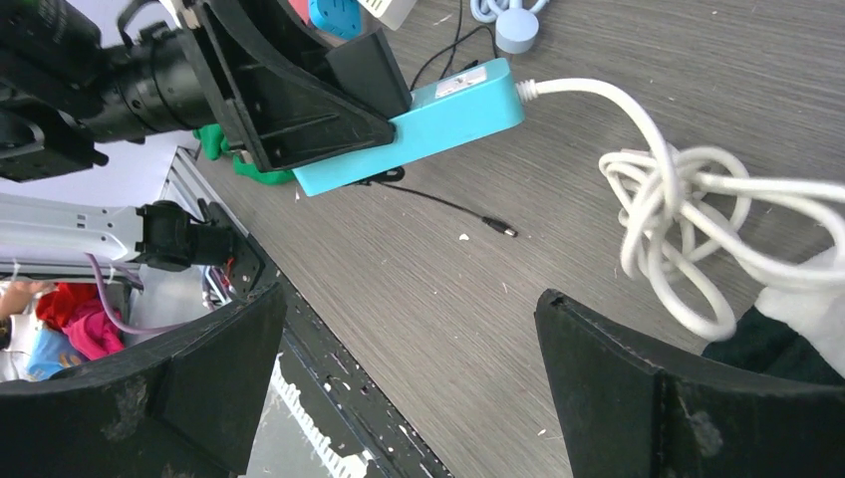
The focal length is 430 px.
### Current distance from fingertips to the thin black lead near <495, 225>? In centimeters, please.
26.5 cm in a straight line.

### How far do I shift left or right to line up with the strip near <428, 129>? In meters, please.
Close to 0.011 m right.

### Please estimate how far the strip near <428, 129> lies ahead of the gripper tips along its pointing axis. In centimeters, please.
Still 14.5 cm.

